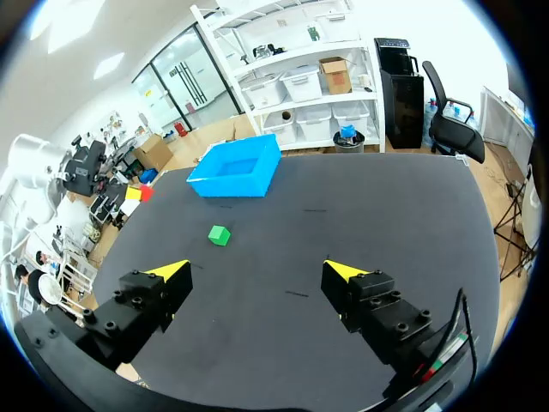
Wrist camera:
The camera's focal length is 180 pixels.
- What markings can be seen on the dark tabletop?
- It has a few short, dark dashes scattered on it.
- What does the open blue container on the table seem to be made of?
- It seems to be made of plastic.
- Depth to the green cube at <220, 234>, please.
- 0.35 m.
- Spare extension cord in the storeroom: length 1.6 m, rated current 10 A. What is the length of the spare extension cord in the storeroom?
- The spare extension cord is 1.6 m long.
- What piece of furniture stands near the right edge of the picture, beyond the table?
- A black office chair
